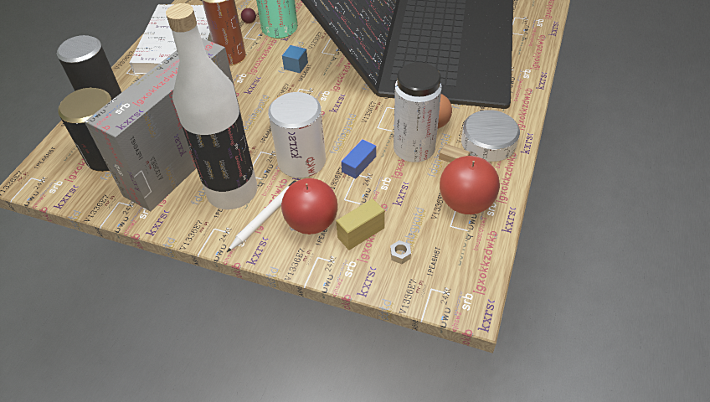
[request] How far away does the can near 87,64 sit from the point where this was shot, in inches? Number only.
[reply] 36
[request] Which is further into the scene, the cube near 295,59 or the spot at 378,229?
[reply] cube near 295,59
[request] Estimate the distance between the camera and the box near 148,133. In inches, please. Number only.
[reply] 31
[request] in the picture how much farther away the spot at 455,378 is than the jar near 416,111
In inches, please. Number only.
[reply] 20
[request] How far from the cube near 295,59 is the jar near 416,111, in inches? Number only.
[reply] 12
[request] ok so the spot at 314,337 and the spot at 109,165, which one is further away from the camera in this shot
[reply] spot at 314,337
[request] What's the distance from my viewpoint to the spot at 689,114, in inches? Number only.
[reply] 73
